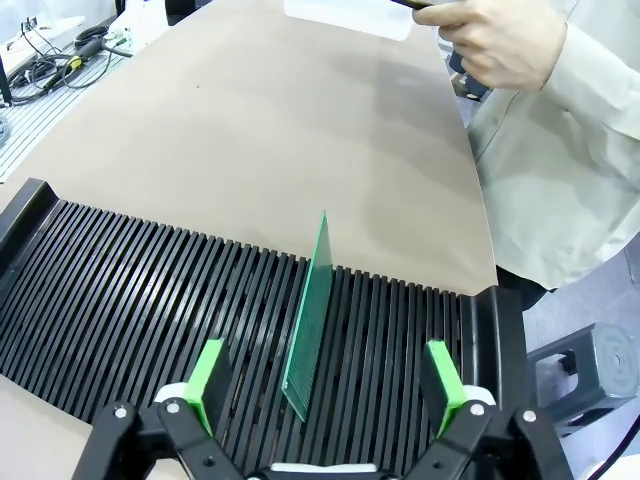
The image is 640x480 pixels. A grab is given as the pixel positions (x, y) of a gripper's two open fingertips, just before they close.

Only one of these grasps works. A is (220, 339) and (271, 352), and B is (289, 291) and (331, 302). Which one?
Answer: B

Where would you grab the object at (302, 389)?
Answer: [[275, 333], [324, 344]]

